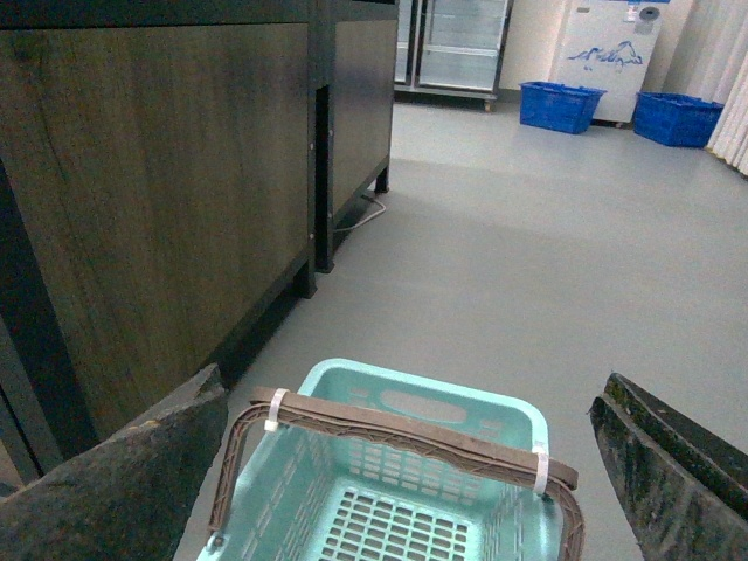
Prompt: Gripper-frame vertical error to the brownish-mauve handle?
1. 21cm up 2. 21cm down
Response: 2.

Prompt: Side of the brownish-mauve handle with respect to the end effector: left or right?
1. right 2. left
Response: 1.

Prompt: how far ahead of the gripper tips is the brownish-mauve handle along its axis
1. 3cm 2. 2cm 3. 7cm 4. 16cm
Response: 4.

